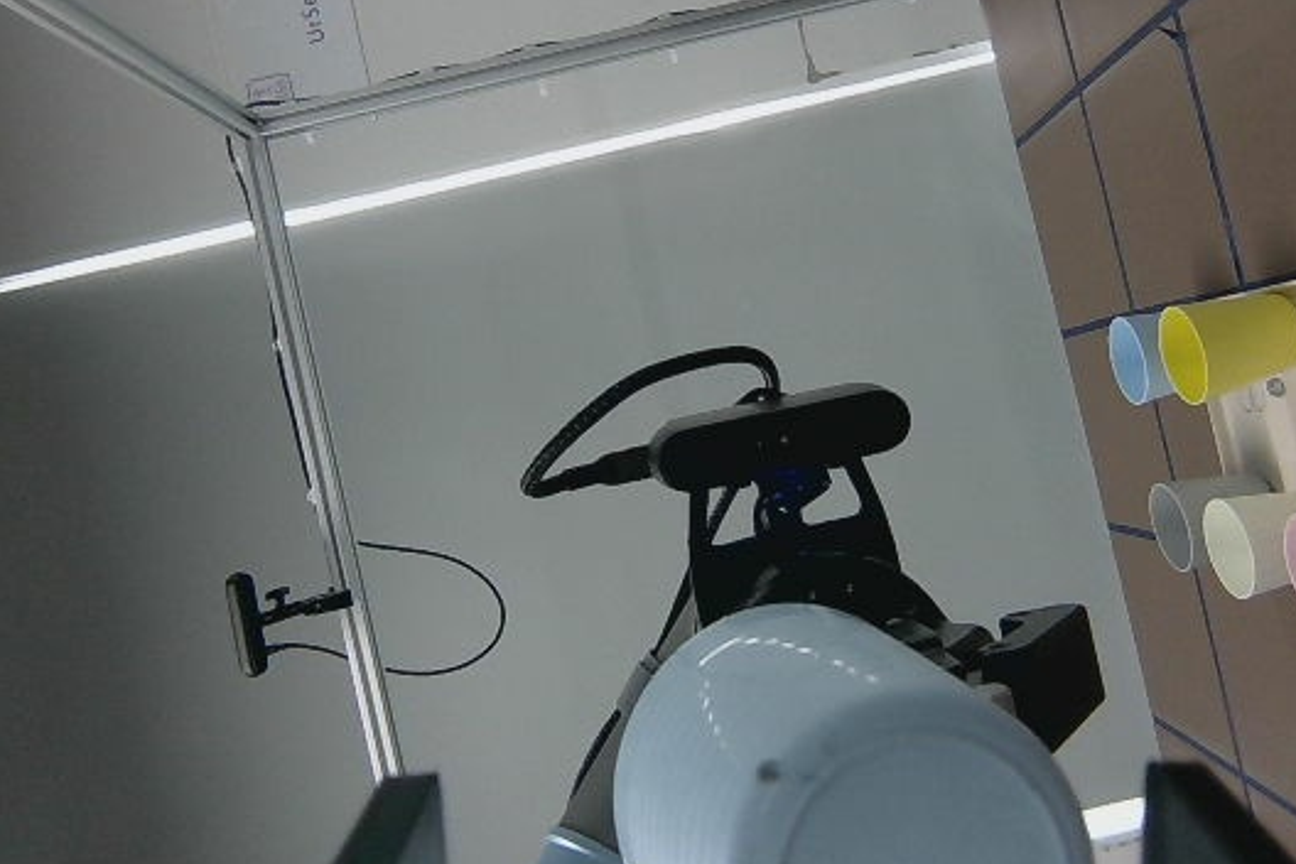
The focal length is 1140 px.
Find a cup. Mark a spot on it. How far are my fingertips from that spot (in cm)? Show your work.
Where the fingertips would meet: pixel (786, 794), depth ≈ 16.0 cm
Cup: pixel (1228, 344), depth ≈ 83.7 cm
Ahead = object depth - fingertip depth = 83.7 - 16.0 = 67.7 cm
Right of the fingertips ≈ 37.4 cm
Down from the fingertips ≈ -8.6 cm
Straight-line distance = sqrt(ahead^2 + right^2 + down^2) = sqrt(67.7^2 + 37.4^2 + (-8.6)^2) = 77.8 cm
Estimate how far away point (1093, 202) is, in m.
1.194
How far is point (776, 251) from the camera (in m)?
2.459
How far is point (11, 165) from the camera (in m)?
2.499
